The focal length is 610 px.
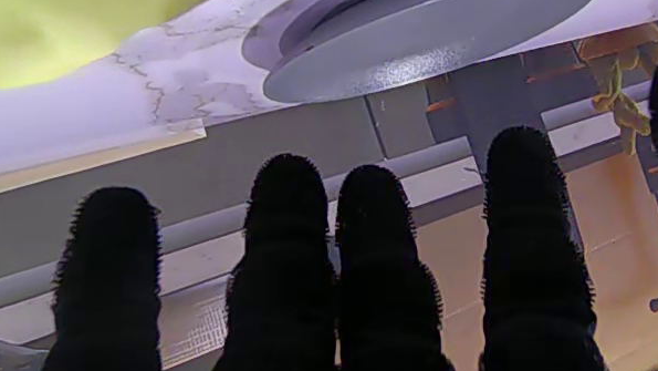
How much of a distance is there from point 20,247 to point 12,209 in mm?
27

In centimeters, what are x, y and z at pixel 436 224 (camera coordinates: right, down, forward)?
(9.6, 3.3, 53.4)

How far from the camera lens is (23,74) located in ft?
0.467

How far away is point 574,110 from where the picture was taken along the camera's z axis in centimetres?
59.0

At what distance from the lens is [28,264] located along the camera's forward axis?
442mm

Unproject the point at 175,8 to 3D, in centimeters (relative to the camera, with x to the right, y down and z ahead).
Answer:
(-3.5, -4.1, 13.9)

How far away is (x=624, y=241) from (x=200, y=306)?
1.335 ft

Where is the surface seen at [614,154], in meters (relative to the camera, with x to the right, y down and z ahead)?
(0.292, -0.032, 0.596)

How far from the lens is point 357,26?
10.04 inches

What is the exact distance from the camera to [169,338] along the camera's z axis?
0.460 metres

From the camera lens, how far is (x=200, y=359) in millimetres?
465

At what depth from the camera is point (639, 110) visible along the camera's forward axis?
2.004ft

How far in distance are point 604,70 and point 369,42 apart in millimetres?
423

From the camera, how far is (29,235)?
1.460 ft

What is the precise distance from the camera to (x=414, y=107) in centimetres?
54.0

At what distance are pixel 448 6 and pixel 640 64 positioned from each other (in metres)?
0.451
